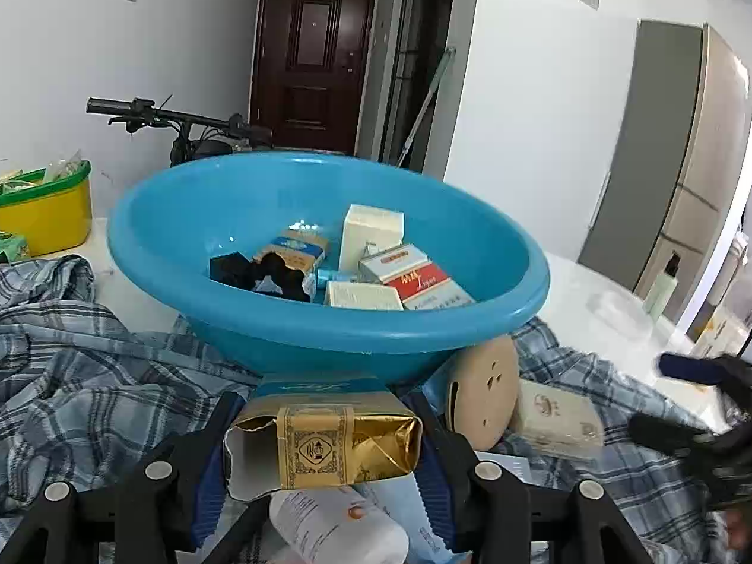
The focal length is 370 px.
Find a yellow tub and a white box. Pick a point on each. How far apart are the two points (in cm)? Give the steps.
Yellow tub: at (51, 214), depth ≈ 32.2 cm
White box: at (341, 294), depth ≈ 24.5 cm
Gap across the image ≈ 33.7 cm
Depth gap = 32.2 - 24.5 = 7.7 cm
Straight-line distance = √(gap across the image² + depth gap²) = √(33.7² + 7.7²) = 34.6 cm
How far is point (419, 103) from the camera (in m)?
2.14
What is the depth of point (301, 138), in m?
3.77
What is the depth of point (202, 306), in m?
0.15
